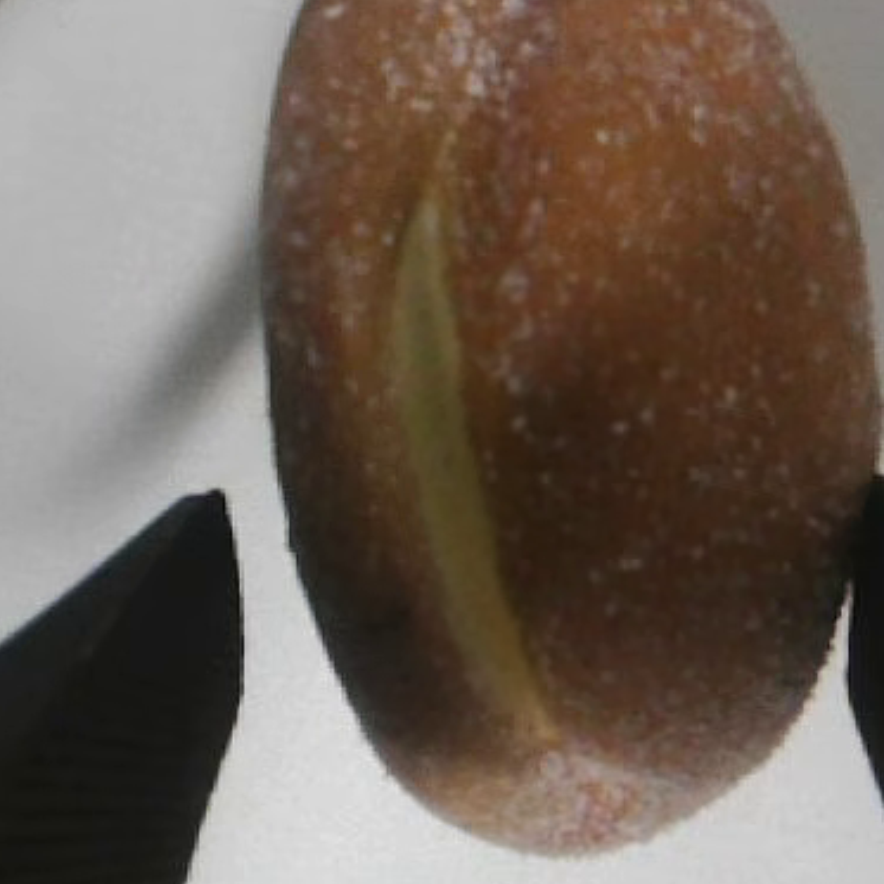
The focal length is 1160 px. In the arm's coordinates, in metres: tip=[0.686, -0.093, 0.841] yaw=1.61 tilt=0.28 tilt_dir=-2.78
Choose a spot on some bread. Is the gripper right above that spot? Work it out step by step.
Bread: at (572, 335)
Where the gripper would land: (541, 570)
Gap right in the image ≈ 0.004 m
Gap up in the image ≈ 0.028 m
Image right, in the arm's axes = (cos(yaw), sin(yaw)) = (cos(1.61), sin(1.61)) = (-0.039, 0.999)
Image up, in the arm's axes = (-sin(yaw), cos(yaw)) = (-0.999, -0.039)
Move = gap right · image right + gap up · image up = 0.004 · (-0.039, 0.999) + 0.028 · (-0.999, -0.039) = (-0.028, 0.003) m
New position = tip + move = (0.686, -0.093) + (-0.028, 0.003) = (0.658, -0.090) m
Length of the move = √((-0.028)² + 0.003²) = 0.028 m
Lined up (within 0.02 m)? 0.028 ≥ 0.02, so no
